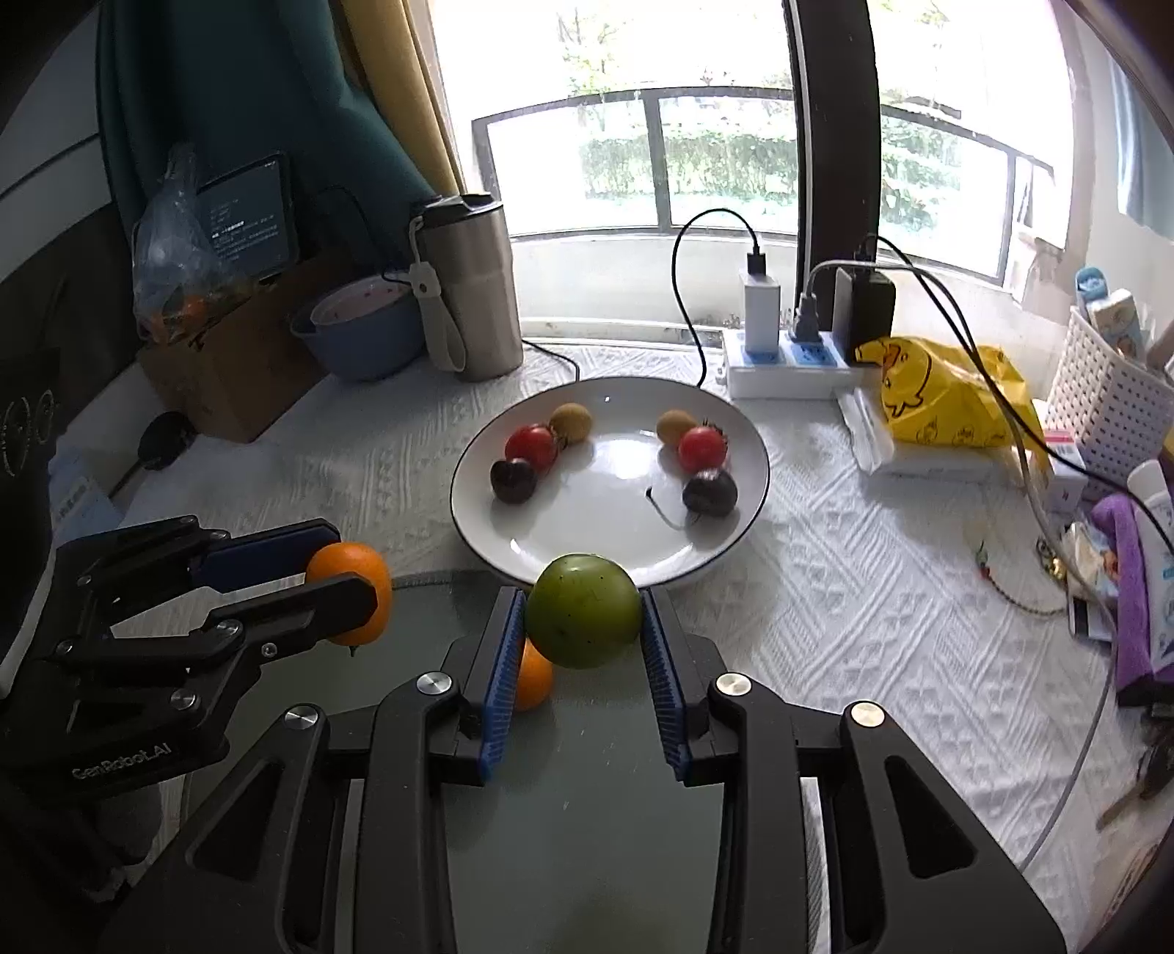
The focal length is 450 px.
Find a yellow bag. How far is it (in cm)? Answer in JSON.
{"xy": [935, 395], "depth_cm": 20.4}
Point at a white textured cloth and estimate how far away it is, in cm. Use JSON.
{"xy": [853, 591], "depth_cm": 19.1}
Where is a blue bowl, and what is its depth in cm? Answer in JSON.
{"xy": [365, 329], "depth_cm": 37.3}
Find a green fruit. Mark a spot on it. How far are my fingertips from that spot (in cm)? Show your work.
Where the fingertips would meet: at (584, 604), depth ≈ 12.9 cm
Green fruit: at (585, 610), depth ≈ 11.0 cm
Forward = object depth - fingertip depth = 11.0 - 12.9 = -1.9 cm
Right of the fingertips ≈ 0.0 cm
Down from the fingertips ≈ -0.4 cm
Straight-line distance = sqrt(forward^2 + right^2 + down^2) = sqrt((-1.9)^2 + 0.0^2 + (-0.4)^2) = 1.9 cm
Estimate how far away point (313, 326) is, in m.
0.377
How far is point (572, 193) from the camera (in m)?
1.647
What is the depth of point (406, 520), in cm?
27.9
